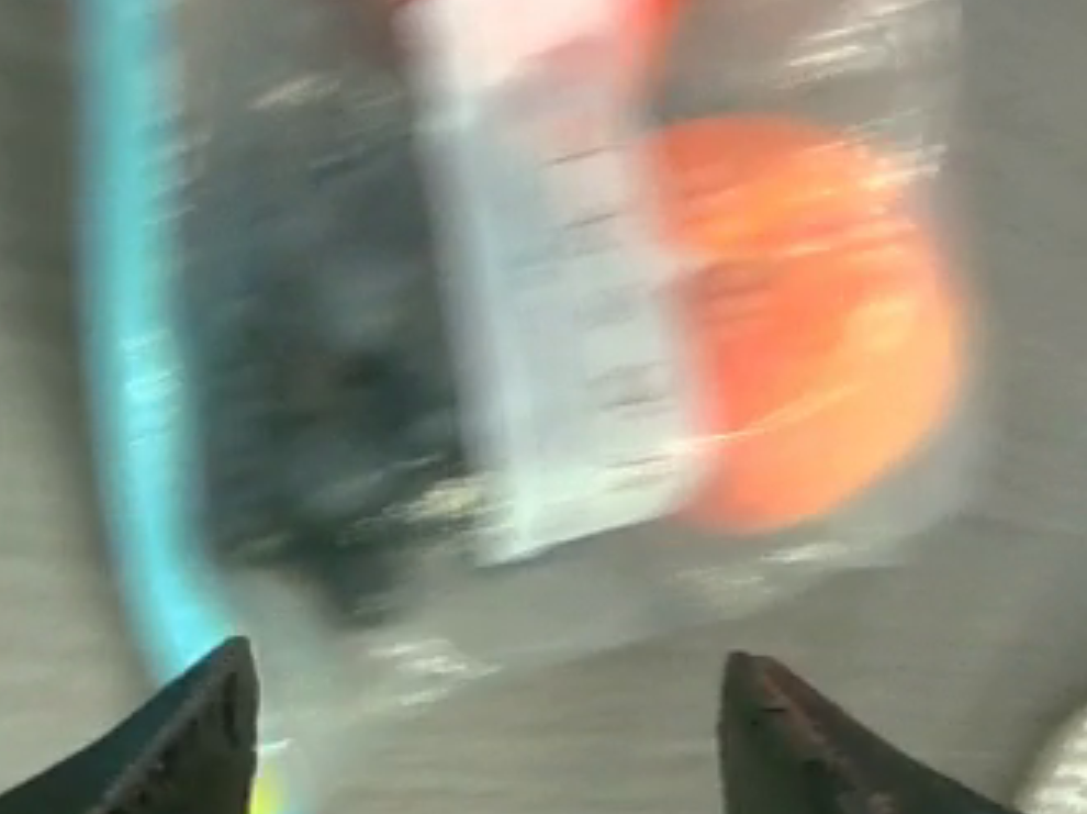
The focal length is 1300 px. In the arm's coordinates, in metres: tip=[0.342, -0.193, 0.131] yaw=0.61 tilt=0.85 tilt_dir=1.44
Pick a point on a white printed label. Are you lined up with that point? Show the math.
White printed label: at (587, 446)
Spot straight below the gripper: (167, 505)
Offset right in the image: about 0.048 m
Offset up in the image: about 0.013 m
Image right, in the arm's axes = (cos(yaw), sin(yaw)) = (cos(0.61), sin(0.61)) = (0.820, 0.573)
Image up, in the arm's axes = (-sin(yaw), cos(yaw)) = (-0.573, 0.820)
Move = offset right * image right + offset up * image up = 0.048 * (0.820, 0.573) + 0.013 * (-0.573, 0.820) = (0.032, 0.038) m
Goal = tip + move = (0.342, -0.193) + (0.032, 0.038) = (0.374, -0.155) m
Length of the move = sqrt(0.032^2 + 0.038^2) = 0.050 m
Lined up (within 0.02 m)? 0.050 >= 0.02, so no
